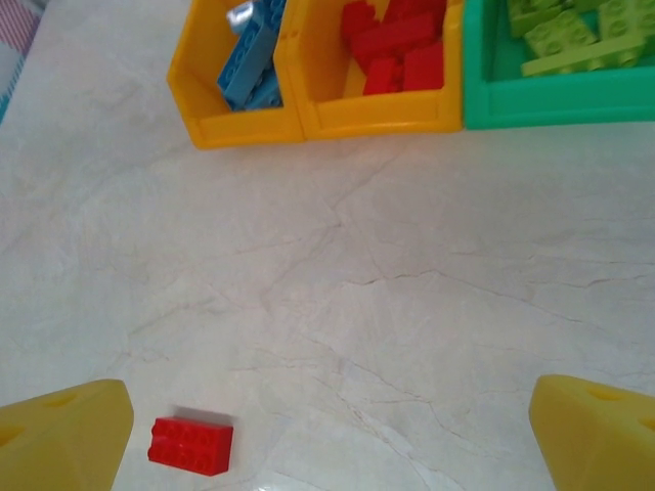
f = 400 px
To close the gap between the long lime green lego @ <565, 33> and the red lego @ <189, 445> by moving only the long lime green lego @ <565, 33>, which way should the arm slide it in the image, left or right?
Answer:
left
Would a gripper nudging the long lime green lego @ <565, 33> straight to the image's vertical midline push it left or right?
Answer:
left
